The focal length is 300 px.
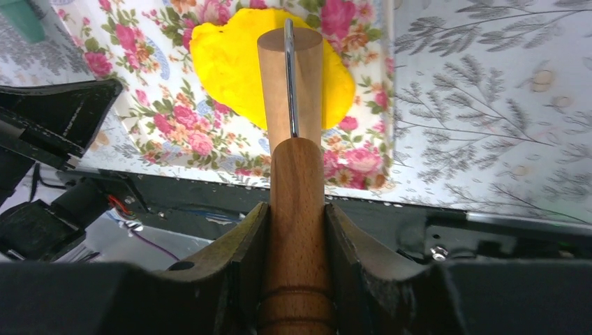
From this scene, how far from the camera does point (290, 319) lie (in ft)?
0.310

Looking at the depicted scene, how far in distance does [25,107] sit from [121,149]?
15.7 centimetres

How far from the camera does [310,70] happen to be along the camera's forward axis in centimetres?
17.5

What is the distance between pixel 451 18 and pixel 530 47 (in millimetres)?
47

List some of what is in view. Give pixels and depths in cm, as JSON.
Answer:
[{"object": "handle", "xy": [297, 202], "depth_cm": 12.8}, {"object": "roller", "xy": [290, 70], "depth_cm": 16.5}, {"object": "dough", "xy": [227, 66], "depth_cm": 24.4}]

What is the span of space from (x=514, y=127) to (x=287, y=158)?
0.160 meters

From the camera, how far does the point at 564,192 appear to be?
21.3cm

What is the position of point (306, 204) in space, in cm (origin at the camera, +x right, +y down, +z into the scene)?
(0.3, 1.4, 12.8)

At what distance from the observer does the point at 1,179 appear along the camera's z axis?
0.814ft

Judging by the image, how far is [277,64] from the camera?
6.70 inches

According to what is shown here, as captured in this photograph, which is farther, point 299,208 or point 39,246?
point 39,246

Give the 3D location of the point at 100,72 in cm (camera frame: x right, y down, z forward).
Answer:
(-20.5, -10.2, 30.9)

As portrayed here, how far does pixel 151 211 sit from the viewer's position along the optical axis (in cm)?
48.2

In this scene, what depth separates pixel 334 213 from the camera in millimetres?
122

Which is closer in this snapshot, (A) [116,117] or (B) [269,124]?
(B) [269,124]

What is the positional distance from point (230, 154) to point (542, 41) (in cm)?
26.8

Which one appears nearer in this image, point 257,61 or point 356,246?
point 356,246

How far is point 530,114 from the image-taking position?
0.624 feet
